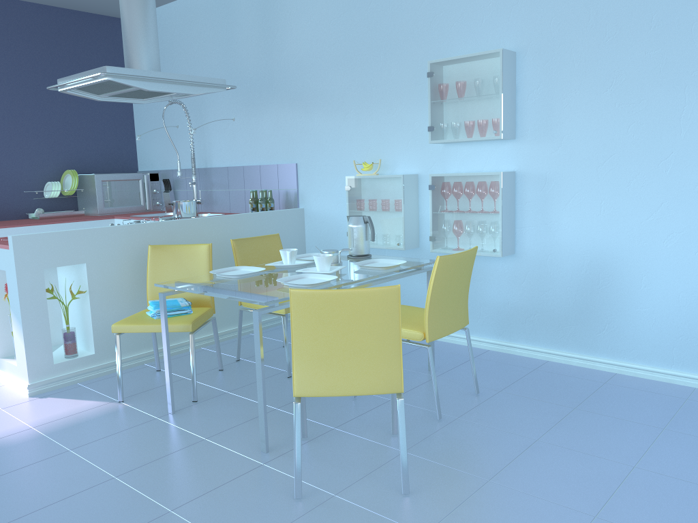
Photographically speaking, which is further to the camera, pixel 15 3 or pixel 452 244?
pixel 15 3

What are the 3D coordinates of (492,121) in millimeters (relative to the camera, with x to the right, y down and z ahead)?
(746, -728, 3143)

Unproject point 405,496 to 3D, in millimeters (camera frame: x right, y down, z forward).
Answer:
(185, 764, 1961)

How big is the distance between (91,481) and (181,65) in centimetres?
385

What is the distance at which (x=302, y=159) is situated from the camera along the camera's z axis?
14.1 ft

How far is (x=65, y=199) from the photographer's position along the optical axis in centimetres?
524

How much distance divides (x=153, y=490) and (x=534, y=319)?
7.05 ft

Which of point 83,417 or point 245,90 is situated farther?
point 245,90

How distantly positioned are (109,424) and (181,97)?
2317 millimetres

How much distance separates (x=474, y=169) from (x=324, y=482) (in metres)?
2.02

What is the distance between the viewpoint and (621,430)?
7.86 ft

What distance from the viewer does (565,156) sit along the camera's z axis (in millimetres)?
3078

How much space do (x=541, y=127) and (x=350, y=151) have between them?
131 cm

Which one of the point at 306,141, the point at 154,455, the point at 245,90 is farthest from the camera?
the point at 245,90

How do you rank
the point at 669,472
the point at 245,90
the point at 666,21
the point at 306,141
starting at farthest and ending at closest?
the point at 245,90, the point at 306,141, the point at 666,21, the point at 669,472

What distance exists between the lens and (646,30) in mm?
2759

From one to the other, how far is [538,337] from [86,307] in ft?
8.04

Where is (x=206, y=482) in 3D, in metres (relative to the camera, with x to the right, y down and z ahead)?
(-0.50, 0.77, 2.10)

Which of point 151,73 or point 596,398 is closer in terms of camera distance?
point 596,398

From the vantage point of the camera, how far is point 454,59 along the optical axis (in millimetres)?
3238

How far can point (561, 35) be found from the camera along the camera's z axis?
119 inches

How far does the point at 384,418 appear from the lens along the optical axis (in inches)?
102

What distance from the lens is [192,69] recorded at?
4989 millimetres
